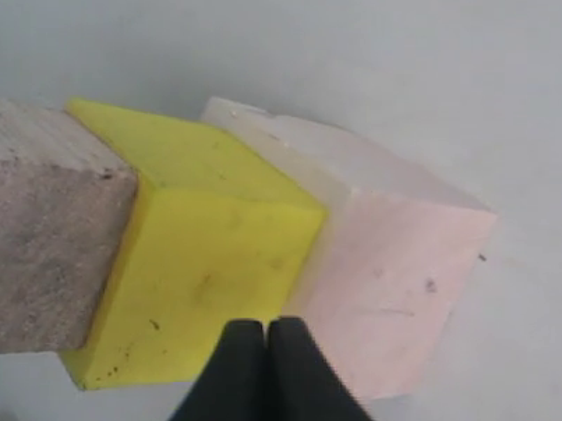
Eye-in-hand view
Along the camera's viewing axis, the big cube at (393, 276) is 22.7cm out.
The spot at pixel (420, 102) is at a depth of 27.8cm.
The distance from the big cube at (393, 276) to the spot at pixel (247, 377) is 13.8cm.
Along the camera's viewing axis, the yellow cube at (195, 276) is 18.3cm out.
